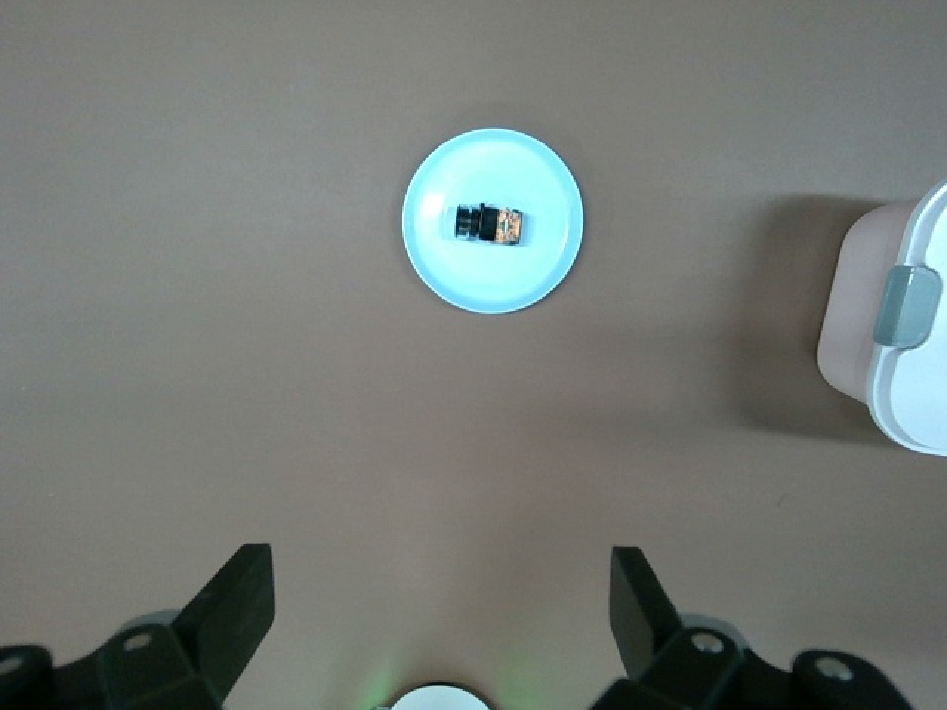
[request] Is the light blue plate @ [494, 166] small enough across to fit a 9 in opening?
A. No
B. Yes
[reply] B
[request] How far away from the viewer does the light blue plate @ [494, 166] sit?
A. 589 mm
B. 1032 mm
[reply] A
